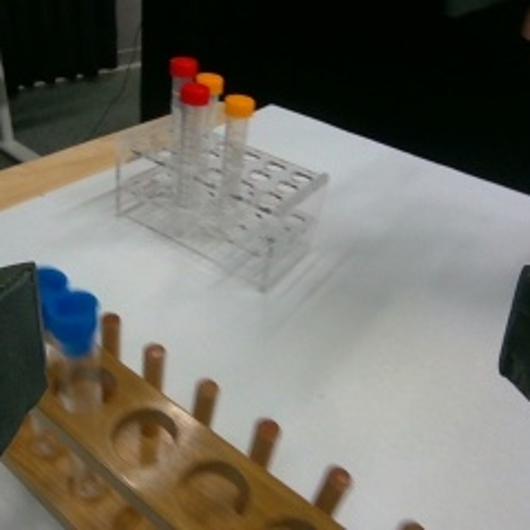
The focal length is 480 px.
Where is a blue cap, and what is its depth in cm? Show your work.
Pixel: (73, 305)
Edges: (70, 290), (70, 356)
Apparent size = 356 - 290 = 66 px
Physical size ≈ 2.2 cm
Depth = focal length × physical size / apparent size = 480 × 2.2 / 66 = 16.0 cm
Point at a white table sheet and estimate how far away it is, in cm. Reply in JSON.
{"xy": [352, 354], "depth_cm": 32.6}
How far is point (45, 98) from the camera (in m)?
2.313
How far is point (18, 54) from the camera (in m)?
2.184
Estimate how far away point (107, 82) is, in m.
2.580
